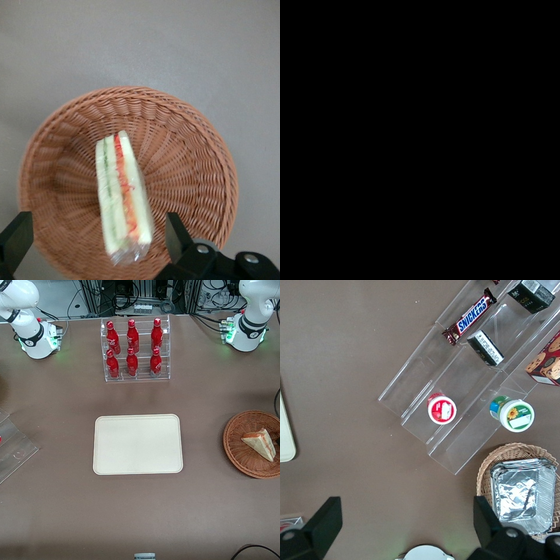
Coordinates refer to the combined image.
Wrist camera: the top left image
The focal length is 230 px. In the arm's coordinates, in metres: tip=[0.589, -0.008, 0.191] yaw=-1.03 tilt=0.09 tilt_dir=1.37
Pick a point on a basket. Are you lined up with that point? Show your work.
Basket: at (192, 151)
Spot straight below the gripper: (112, 176)
Gap right in the picture ≈ 0.111 m
Gap up in the picture ≈ 0.021 m
Picture right, in the arm's axes = (cos(yaw), sin(yaw)) = (cos(-1.03), sin(-1.03)) = (0.515, -0.857)
Picture up, in the arm's axes = (-sin(yaw), cos(yaw)) = (0.857, 0.515)
Move = gap right × picture right + gap up × picture up = 0.111 × (0.515, -0.857) + 0.021 × (0.857, 0.515) = (0.075, -0.084) m
Goal = tip + move = (0.589, -0.008) + (0.075, -0.084) = (0.664, -0.092) m
Distance to move = √(0.075² + (-0.084)²) = 0.113 m
Lined up (within 0.02 m)? 0.113 ≥ 0.02, so no
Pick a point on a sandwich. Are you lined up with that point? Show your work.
Sandwich: at (122, 195)
Spot straight below the gripper: (112, 176)
Gap right in the picture ≈ 0.012 m
Gap up in the picture ≈ -0.017 m
Picture right, in the arm's axes = (cos(yaw), sin(yaw)) = (cos(-1.03), sin(-1.03)) = (0.515, -0.857)
Picture up, in the arm's axes = (-sin(yaw), cos(yaw)) = (0.857, 0.515)
Move = gap right × picture right + gap up × picture up = 0.012 × (0.515, -0.857) + (-0.017) × (0.857, 0.515) = (-0.008, -0.019) m
Goal = tip + move = (0.589, -0.008) + (-0.008, -0.019) = (0.581, -0.027) m
Distance to move = √((-0.008)² + (-0.019)²) = 0.021 m
Lined up (within 0.02 m)? 0.021 ≥ 0.02, so no
